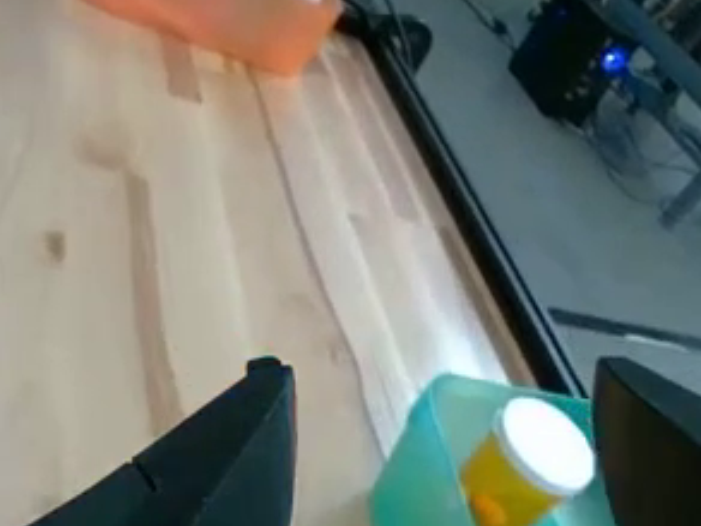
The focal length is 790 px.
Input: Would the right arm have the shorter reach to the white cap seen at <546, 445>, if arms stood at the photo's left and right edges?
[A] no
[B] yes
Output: B
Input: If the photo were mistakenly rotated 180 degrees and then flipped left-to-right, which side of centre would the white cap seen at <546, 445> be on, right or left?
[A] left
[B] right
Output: B
